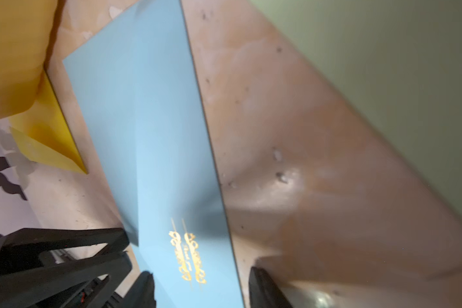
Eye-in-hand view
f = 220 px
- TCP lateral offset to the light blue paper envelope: 3.5 centimeters left.
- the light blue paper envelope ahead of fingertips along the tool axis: 4.6 centimeters.
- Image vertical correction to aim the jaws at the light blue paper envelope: Up.
